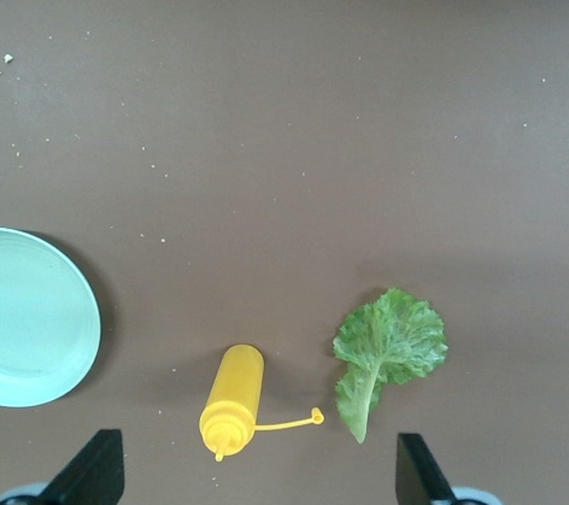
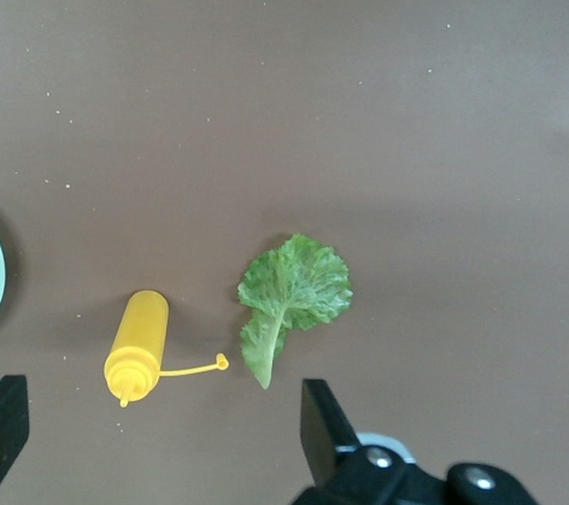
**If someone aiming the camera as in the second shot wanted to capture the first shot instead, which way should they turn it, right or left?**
left

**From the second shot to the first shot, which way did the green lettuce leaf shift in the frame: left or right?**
right

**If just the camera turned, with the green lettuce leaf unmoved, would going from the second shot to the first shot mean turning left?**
yes

